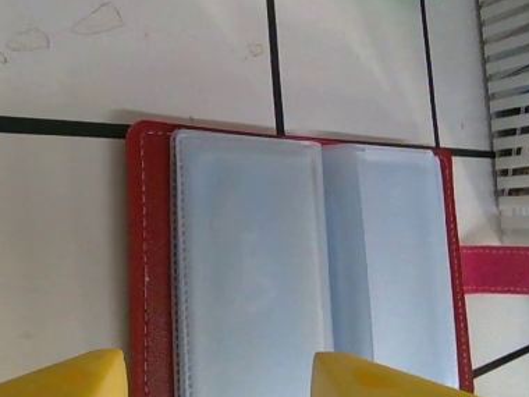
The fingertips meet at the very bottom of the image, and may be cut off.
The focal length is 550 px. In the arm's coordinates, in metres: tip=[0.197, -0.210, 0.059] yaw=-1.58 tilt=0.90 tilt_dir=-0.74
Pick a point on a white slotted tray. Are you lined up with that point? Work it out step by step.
White slotted tray: pixel (525, 49)
Spot straight below the gripper: (80, 345)
Offset right in the image ≈ 0.207 m
Offset up in the image ≈ 0.121 m
Image right, in the arm's axes = (cos(yaw), sin(yaw)) = (cos(-1.58), sin(-1.58)) = (-0.009, -1.000)
Image up, in the arm's axes = (-sin(yaw), cos(yaw)) = (1.000, -0.009)
Move = offset right × image right + offset up × image up = 0.207 × (-0.009, -1.000) + 0.121 × (1.000, -0.009) = (0.119, -0.208) m
Goal = tip + move = (0.197, -0.210) + (0.119, -0.208) = (0.316, -0.418) m
Length of the move = √(0.119² + (-0.208)²) = 0.240 m
Lined up (within 0.02 m)? 0.240 ≥ 0.02, so no
